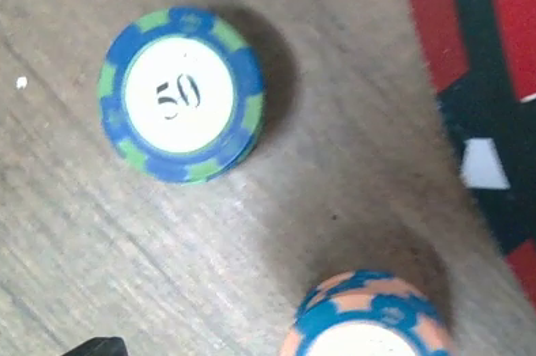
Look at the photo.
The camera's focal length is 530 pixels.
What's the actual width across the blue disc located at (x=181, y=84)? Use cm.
Best guess: 4 centimetres.
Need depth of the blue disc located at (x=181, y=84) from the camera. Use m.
It's roughly 0.12 metres from the lens.
